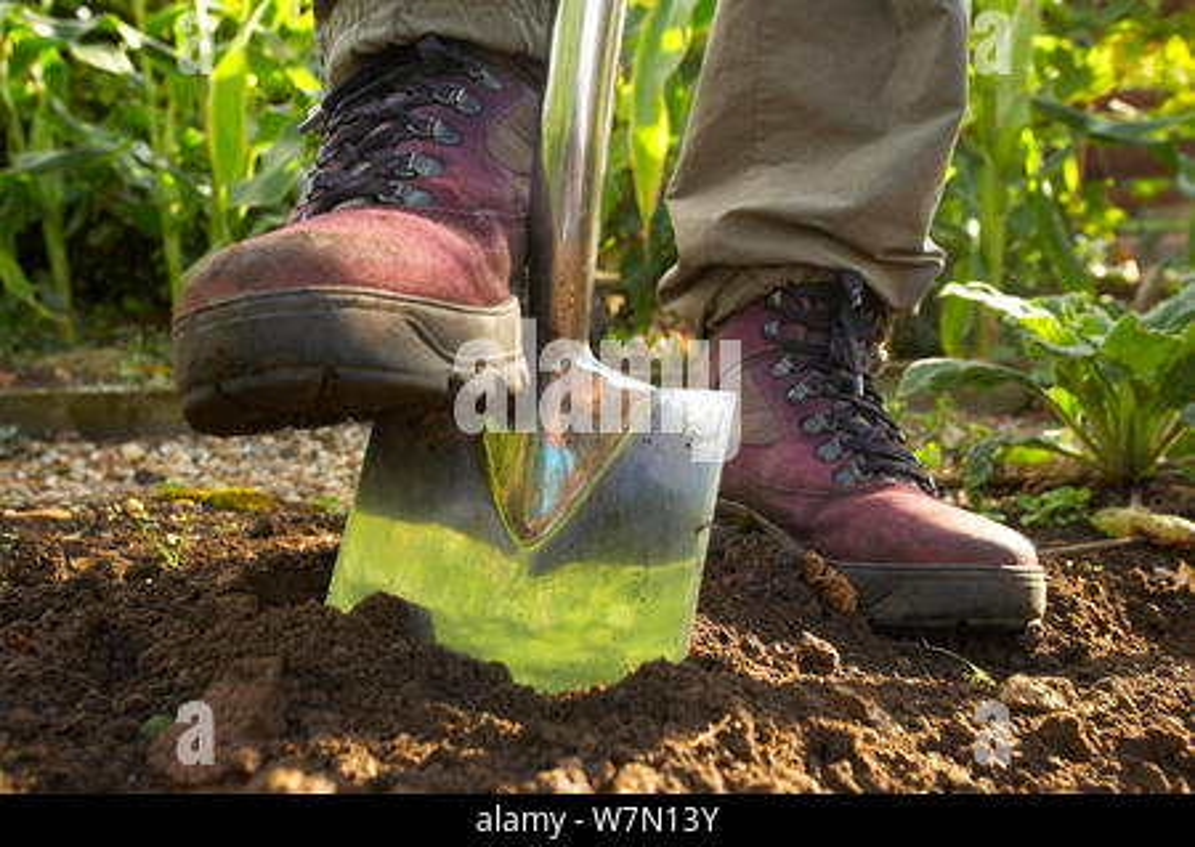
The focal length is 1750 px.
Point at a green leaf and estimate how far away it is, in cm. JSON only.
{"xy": [957, 375], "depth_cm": 138.8}
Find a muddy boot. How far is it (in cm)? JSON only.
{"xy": [375, 250], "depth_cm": 86.3}
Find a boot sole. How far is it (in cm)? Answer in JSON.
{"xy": [330, 357], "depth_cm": 82.6}
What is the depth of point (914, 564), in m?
1.056
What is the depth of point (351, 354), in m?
0.830
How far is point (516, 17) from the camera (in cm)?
97.3
